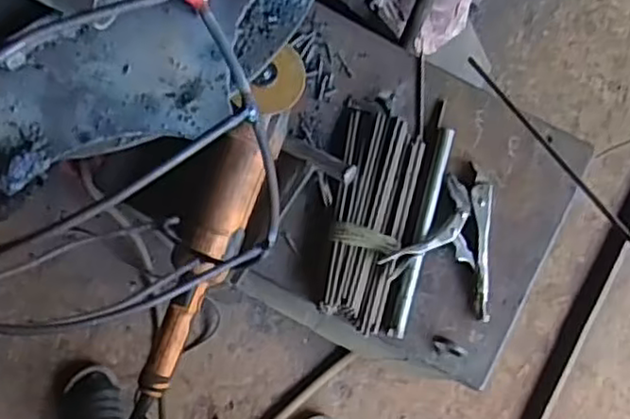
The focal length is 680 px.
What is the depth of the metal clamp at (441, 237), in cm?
77.3
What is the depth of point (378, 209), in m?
0.75
